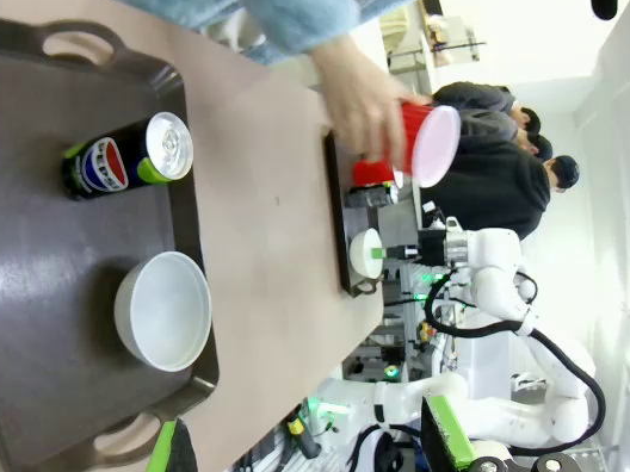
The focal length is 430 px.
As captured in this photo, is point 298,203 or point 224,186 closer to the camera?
point 224,186

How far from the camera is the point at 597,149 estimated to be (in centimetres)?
343.0

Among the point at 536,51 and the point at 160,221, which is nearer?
the point at 160,221

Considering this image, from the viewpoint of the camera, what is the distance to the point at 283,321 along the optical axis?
0.720 m

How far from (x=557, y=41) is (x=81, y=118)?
4454 mm

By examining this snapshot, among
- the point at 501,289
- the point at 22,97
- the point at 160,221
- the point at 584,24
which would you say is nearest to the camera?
the point at 22,97

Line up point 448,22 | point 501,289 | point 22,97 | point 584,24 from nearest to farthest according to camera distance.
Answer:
point 22,97 → point 501,289 → point 584,24 → point 448,22

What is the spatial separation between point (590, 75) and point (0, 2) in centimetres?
431.6

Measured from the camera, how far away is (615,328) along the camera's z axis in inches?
118.74

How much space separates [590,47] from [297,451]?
4173 mm

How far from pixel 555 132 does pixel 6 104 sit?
4.901 metres

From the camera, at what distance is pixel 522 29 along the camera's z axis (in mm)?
3702

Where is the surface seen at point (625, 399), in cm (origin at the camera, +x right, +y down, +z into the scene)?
(265.0, 132.3, 279.0)

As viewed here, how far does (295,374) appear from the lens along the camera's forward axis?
0.728 metres

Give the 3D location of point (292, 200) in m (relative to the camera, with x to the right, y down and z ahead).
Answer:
(-0.041, -0.066, 0.804)

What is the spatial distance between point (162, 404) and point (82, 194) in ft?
0.805

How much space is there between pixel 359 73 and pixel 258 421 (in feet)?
1.644

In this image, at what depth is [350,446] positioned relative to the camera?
1214mm

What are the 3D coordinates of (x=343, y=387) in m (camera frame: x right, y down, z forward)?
(0.082, 0.420, 1.149)

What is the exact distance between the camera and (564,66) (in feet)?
11.277

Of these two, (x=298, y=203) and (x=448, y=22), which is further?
(x=448, y=22)

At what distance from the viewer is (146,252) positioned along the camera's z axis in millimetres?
449

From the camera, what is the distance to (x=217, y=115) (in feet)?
1.981
